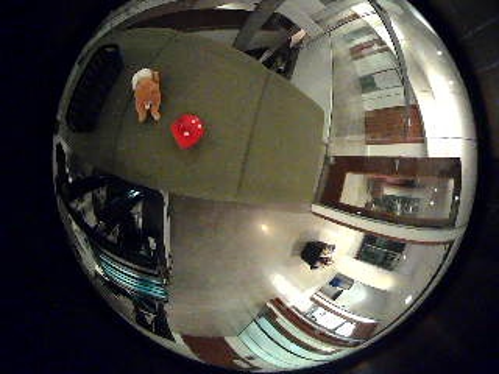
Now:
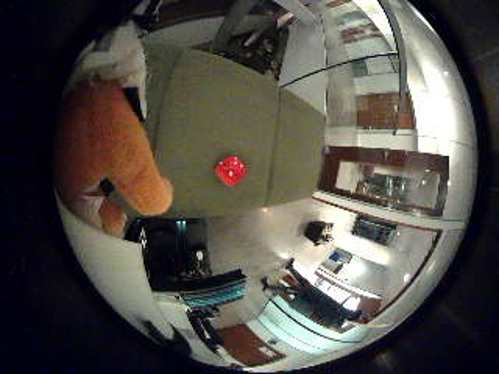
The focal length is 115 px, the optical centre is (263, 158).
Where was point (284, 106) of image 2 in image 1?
[272, 87]
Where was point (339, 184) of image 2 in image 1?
[344, 199]
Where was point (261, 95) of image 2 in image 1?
[244, 72]
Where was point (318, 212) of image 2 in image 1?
[319, 232]
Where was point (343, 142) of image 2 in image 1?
[350, 152]
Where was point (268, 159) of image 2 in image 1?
[245, 137]
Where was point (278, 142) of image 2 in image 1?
[260, 121]
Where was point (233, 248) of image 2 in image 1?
[208, 256]
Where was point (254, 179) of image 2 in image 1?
[223, 158]
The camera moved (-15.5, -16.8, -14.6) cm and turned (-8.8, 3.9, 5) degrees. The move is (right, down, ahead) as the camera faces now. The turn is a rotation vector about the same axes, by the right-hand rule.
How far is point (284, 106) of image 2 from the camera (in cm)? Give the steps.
Same point in image 1: (272, 87)
Lens distortion: too large to triangulate
Depth by eye ~ 66.3 cm
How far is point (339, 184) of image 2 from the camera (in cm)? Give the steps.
Same point in image 1: (344, 199)
Lens distortion: too large to triangulate
Depth by eye ~ 162.2 cm
